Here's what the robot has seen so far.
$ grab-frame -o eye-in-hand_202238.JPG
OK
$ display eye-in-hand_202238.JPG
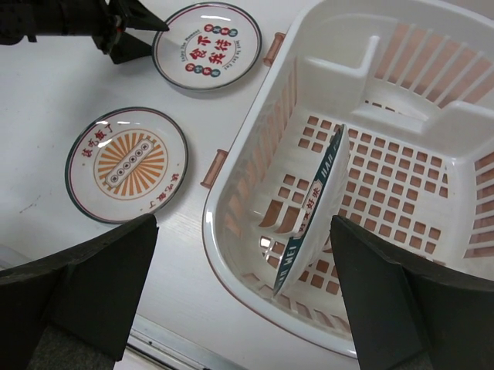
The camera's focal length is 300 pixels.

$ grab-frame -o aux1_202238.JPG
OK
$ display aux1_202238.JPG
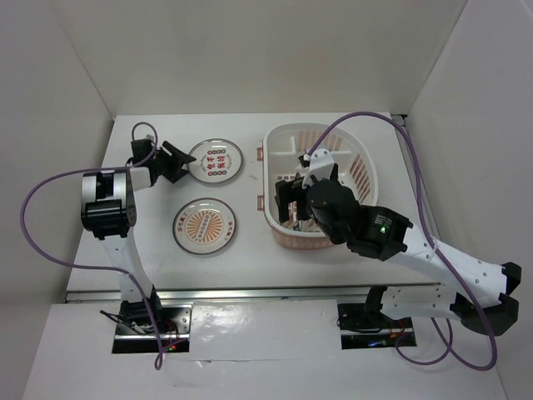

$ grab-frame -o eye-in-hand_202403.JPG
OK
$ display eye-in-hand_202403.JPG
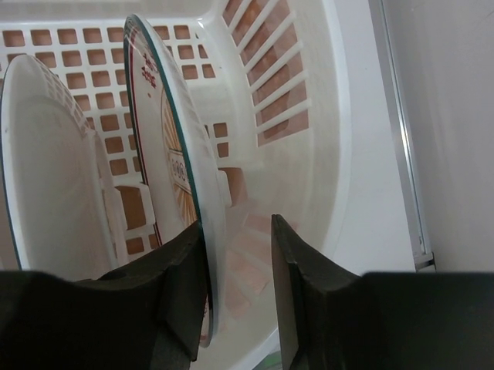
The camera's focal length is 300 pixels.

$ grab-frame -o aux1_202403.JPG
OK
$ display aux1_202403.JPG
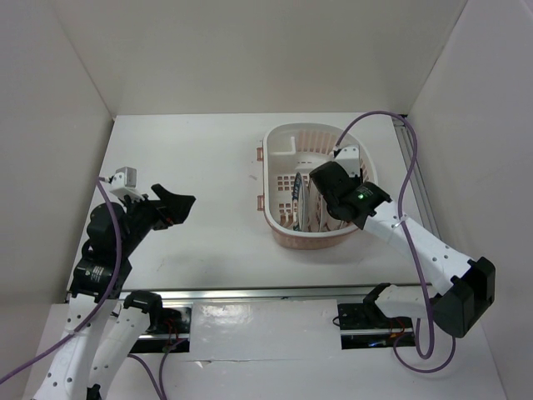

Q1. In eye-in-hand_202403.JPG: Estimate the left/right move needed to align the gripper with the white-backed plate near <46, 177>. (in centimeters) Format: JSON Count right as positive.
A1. {"right_cm": -7.6}

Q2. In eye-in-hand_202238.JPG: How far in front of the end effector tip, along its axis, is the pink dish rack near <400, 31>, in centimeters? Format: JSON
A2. {"value_cm": 33.0}

